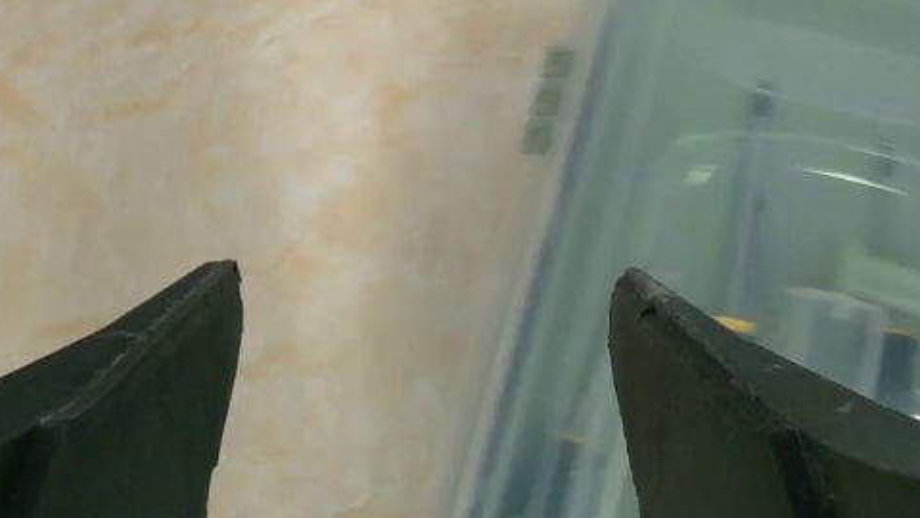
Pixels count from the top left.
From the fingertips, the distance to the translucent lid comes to 10.1 inches.
